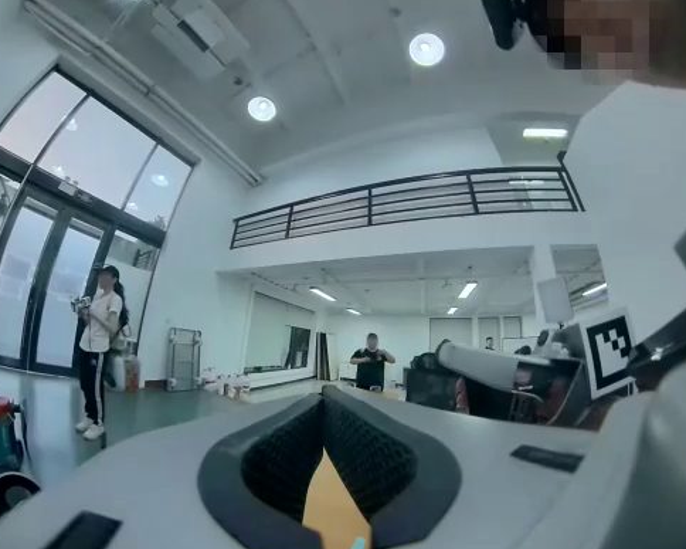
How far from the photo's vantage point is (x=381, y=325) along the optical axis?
6561 millimetres

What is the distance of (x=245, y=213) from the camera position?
169.14 inches

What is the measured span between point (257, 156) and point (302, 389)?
602.5 cm

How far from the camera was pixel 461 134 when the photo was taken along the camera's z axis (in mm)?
3100

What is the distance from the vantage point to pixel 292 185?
4.02 meters

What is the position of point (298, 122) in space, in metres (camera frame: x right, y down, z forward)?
(-0.926, -3.412, 4.193)

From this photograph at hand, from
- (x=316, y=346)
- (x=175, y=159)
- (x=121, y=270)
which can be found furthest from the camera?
(x=316, y=346)

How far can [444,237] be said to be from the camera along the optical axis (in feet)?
8.11

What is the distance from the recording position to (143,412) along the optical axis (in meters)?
1.55

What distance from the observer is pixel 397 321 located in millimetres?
6473

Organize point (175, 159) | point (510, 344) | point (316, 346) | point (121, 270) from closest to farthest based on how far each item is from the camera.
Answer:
point (121, 270) → point (175, 159) → point (510, 344) → point (316, 346)

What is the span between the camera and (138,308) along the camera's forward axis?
2.53 metres

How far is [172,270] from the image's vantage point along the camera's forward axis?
3.01m

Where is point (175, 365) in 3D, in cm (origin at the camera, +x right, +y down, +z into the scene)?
(-274.3, 149.1, 273.2)

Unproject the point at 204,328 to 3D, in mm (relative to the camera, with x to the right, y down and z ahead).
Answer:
(-2575, 1003, 3452)

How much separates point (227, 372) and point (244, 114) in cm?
555.6

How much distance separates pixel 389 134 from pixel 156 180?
4.23 metres

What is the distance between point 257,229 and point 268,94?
281.3 centimetres

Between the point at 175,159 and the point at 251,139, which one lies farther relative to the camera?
the point at 251,139

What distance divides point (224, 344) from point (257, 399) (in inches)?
53.09

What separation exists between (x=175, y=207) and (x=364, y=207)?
3.37 m

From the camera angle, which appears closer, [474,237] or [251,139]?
[474,237]

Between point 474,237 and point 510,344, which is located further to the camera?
point 510,344
